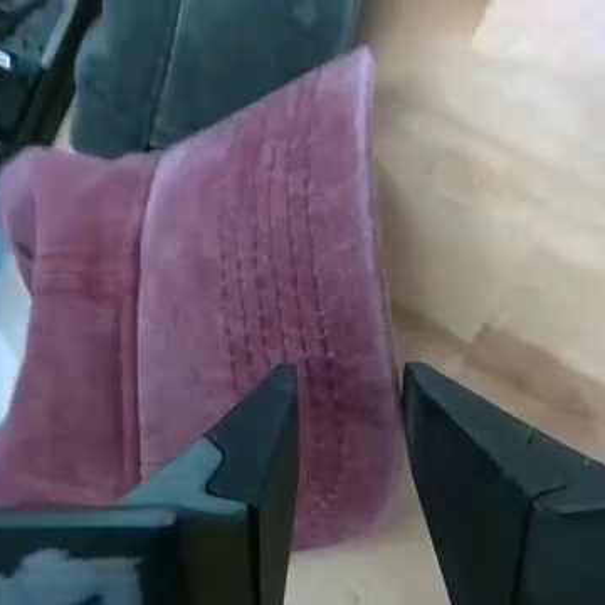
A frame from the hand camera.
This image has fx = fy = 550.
In the gripper's frame, the maroon hat sits relative to its pointing line, up or down, at 9 mm up.
The left/right displacement of the maroon hat relative to the tool tip is 36 mm to the left.
By my estimate, the maroon hat is 143 mm from the camera.
